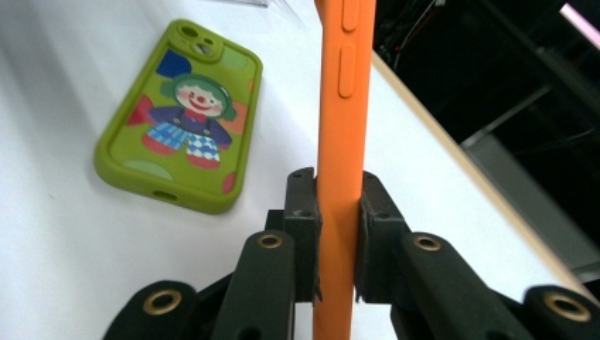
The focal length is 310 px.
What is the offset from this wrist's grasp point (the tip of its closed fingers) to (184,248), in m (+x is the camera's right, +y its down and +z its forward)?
(-0.066, 0.032, 0.040)

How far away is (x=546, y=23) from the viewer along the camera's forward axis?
44.94 inches

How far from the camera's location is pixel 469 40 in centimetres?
126.7

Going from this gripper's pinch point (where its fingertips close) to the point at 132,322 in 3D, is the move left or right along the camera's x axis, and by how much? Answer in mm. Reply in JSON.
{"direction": "left", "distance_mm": 36}

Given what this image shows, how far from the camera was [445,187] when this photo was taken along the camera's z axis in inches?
12.57

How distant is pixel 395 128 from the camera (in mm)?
337

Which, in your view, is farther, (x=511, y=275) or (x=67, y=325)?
(x=511, y=275)

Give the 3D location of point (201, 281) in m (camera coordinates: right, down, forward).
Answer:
(-0.047, 0.054, 0.148)

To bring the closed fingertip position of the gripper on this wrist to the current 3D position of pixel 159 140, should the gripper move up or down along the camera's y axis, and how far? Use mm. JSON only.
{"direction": "up", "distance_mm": 22}

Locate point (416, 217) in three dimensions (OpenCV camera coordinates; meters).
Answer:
(0.101, 0.041, 0.264)

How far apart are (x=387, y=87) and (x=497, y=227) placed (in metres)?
0.20

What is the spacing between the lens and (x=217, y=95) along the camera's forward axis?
20.8 centimetres

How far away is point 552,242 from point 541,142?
46.7 centimetres

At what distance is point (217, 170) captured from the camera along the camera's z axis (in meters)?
0.17

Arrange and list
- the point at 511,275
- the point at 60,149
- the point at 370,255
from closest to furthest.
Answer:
the point at 370,255, the point at 60,149, the point at 511,275

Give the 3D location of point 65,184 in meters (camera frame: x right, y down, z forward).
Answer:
(-0.108, 0.007, 0.141)

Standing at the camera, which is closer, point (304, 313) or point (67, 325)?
point (67, 325)

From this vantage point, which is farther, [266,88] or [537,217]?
[537,217]

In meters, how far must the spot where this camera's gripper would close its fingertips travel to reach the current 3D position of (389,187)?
0.17

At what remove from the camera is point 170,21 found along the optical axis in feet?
0.81

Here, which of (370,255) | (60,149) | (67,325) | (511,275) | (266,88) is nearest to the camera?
(370,255)

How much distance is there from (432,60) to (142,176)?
1513 mm

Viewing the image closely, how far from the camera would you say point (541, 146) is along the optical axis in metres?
1.34

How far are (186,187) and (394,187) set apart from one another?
183mm

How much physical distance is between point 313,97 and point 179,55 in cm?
12.4

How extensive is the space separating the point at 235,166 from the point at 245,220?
32 millimetres

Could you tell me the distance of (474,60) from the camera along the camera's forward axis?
4.121 feet
